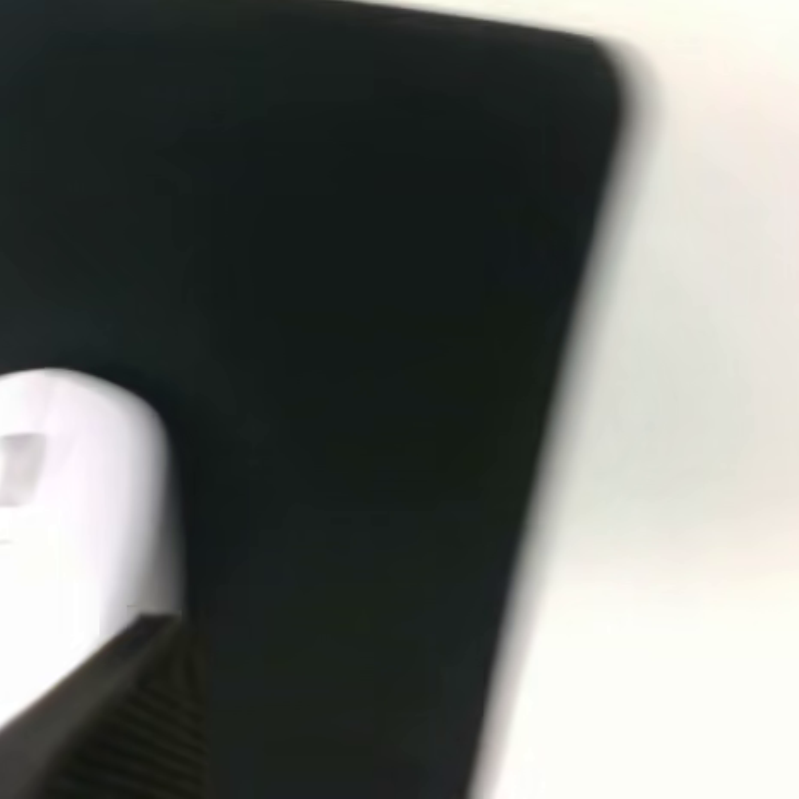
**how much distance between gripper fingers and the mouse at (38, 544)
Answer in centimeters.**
19.7

